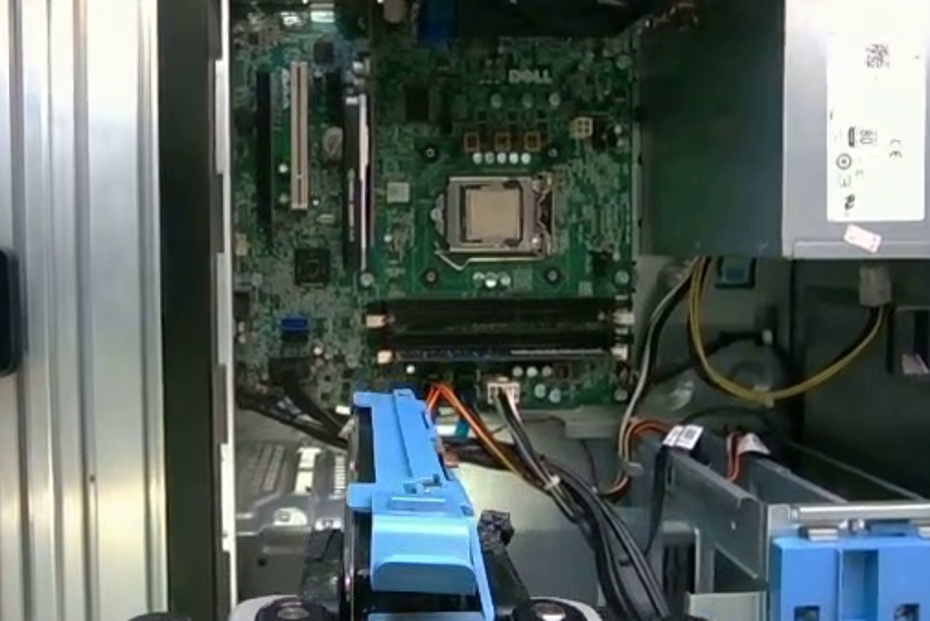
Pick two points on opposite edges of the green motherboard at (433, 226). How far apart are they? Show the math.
Physical size: about 19.9 cm
Opposite edges: (433, 46), (433, 378)
Apparent size = 378 - 46 = 332 px
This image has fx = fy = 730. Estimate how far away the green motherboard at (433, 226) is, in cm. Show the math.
Distance = focal length * physical size / apparent size = 730 * 19.9 / 332 = 43.8 cm
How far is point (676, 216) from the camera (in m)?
0.408
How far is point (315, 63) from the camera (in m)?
0.434
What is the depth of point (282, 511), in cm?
31.7
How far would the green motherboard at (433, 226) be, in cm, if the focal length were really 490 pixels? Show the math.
Distance = focal length * physical size / apparent size = 490 * 19.9 / 332 = 29.4 cm
